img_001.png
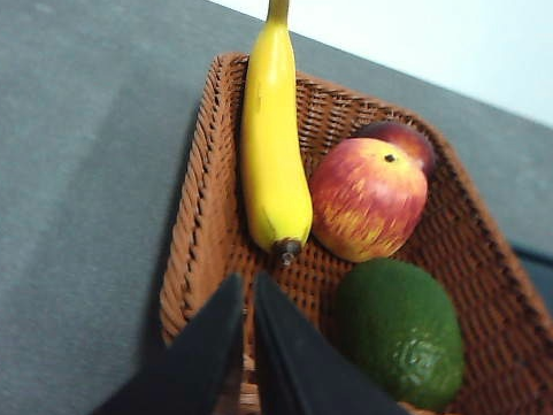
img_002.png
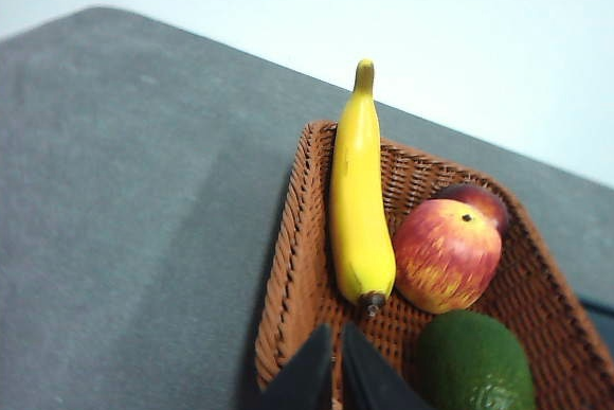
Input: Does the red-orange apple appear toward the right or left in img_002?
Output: Right
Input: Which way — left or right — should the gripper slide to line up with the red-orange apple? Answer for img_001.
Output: Right
